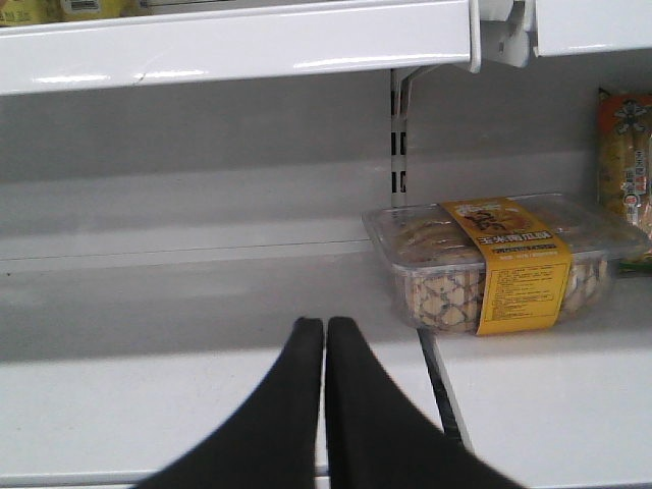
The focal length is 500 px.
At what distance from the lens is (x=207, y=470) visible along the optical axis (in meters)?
0.06

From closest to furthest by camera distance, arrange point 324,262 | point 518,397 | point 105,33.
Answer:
1. point 105,33
2. point 518,397
3. point 324,262

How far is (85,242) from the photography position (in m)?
0.68

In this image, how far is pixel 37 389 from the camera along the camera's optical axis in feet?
1.50

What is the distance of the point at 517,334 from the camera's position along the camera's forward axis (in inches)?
18.45

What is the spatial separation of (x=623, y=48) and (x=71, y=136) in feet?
1.99

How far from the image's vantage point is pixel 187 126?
613mm

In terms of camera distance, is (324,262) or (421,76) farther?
(324,262)

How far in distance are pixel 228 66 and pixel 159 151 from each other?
422 mm

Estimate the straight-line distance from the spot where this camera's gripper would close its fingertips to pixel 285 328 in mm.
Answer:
403

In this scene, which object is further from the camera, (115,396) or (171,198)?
(171,198)

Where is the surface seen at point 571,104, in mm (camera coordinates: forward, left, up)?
(584, -281, 145)

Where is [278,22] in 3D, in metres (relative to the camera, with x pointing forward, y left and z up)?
(0.235, 0.022, 0.096)

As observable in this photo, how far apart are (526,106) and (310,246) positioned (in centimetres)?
31.2

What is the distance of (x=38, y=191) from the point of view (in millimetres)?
660

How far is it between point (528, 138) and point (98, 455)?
54.4 cm

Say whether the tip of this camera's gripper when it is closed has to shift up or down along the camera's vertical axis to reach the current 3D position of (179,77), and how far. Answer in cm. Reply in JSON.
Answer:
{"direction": "up", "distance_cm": 10.2}

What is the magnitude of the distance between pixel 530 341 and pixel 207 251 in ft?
1.35

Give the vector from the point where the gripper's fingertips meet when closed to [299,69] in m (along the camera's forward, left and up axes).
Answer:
(0.117, 0.013, 0.106)

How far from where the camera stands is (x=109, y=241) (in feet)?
2.23

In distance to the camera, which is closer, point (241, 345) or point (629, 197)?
point (241, 345)

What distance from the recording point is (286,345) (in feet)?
0.33

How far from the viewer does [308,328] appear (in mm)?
110

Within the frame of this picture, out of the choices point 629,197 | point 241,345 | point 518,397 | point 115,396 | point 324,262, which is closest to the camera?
point 518,397

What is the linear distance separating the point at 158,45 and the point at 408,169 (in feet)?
1.39

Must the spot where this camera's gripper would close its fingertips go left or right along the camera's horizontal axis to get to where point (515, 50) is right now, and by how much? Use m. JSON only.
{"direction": "right", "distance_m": 0.087}

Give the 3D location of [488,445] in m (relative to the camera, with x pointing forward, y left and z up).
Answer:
(0.355, -0.113, -0.152)
